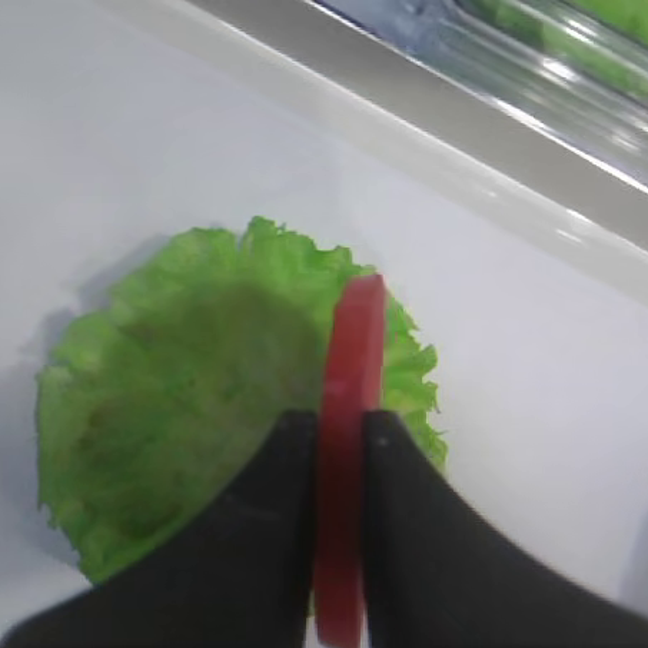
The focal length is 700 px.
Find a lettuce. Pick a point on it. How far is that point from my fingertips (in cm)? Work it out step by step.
Where the fingertips would meet: pixel (339, 464), depth ≈ 12.2 cm
Lettuce: pixel (163, 386), depth ≈ 19.6 cm
Forward = object depth − fingertip depth = 19.6 − 12.2 = 7.4 cm
Right of the fingertips ≈ -5.0 cm
Down from the fingertips ≈ -0.7 cm
Total distance = √(forward² + right² + down²) = √(7.4² + (-5.0)² + (-0.7)²) = 9.0 cm
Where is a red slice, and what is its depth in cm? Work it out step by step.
Position in the image: (358, 335)
Opposite edges: (331, 647), (360, 278)
Span in pixels = √((360 − 331)² + (647 − 278)²) = 370 px
True span ≈ 6.8 cm
Depth = focal length × true span / span in pixels = 700 × 6.8 / 370 = 12.9 cm
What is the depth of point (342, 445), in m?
0.114
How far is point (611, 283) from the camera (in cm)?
24.9
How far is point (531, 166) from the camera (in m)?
0.235
